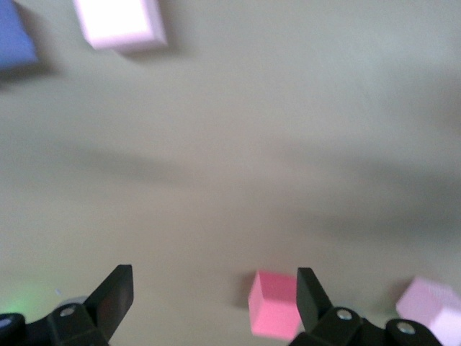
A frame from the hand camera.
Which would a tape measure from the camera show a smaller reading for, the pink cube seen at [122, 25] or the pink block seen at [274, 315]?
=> The pink cube
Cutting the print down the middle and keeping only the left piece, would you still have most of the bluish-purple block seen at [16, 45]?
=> Yes
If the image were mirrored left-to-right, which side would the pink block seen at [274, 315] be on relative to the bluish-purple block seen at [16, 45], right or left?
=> Left
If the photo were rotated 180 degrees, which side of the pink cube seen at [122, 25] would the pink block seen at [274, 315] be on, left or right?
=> Left
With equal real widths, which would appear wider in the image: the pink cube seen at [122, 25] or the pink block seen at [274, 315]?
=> The pink cube
